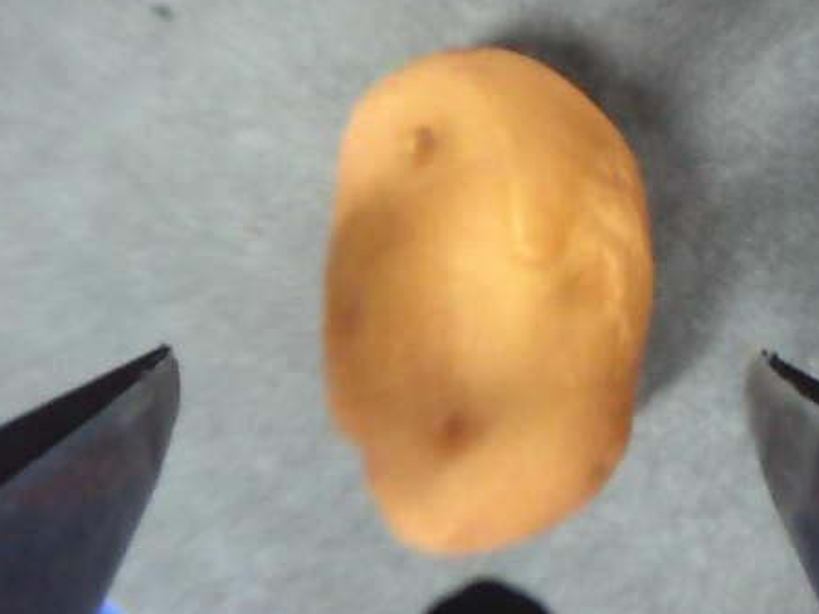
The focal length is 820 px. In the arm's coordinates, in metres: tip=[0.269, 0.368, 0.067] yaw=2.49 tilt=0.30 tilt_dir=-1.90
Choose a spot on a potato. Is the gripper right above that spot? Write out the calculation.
Potato: pixel (489, 285)
Spot straight below the gripper: (476, 368)
Error right in the picture ~ 0.003 m
Error up in the picture ~ 0.015 m
Picture right, in the arm's axes = (cos(yaw), sin(yaw)) = (cos(2.49), sin(2.49)) = (-0.795, 0.606)
Picture up, in the arm's axes = (-sin(yaw), cos(yaw)) = (-0.606, -0.795)
Move = error right * picture right + error up * picture up = 0.003 * (-0.795, 0.606) + 0.015 * (-0.606, -0.795) = (-0.011, -0.010) m
New position = tip + move = (0.269, 0.368) + (-0.011, -0.010) = (0.258, 0.358) m
Distance to move = sqrt((-0.011)**2 + (-0.010)**2) = 0.015 m
Lined up (within 0.02 m)? 0.015 < 0.02, so yes
